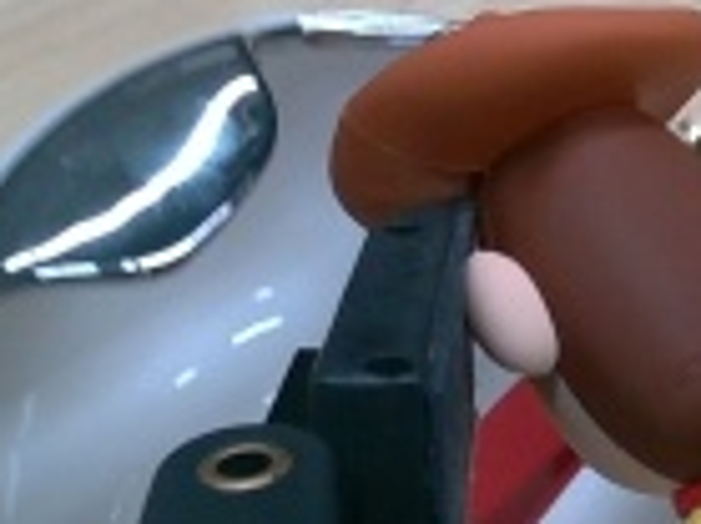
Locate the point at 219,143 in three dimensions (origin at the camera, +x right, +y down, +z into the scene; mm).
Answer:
(-16, -15, 142)

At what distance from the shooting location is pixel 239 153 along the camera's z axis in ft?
0.468

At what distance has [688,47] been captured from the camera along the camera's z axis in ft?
0.369

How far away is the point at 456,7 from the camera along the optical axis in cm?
31.6

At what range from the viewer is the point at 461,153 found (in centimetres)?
11.5

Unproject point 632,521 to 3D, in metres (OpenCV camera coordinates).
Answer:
(0.051, 0.047, 0.192)

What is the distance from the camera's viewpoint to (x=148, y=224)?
13.6 cm

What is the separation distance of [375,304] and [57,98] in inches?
9.20

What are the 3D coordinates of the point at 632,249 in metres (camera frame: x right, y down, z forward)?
(0.025, -0.001, 0.096)

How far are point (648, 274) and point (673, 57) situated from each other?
30mm

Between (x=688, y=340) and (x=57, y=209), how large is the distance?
0.257ft

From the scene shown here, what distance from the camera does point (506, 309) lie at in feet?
0.329

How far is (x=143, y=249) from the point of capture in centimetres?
13.5

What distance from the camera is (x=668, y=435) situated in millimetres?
89

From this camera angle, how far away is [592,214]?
0.101m

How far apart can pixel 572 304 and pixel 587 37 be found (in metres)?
0.028
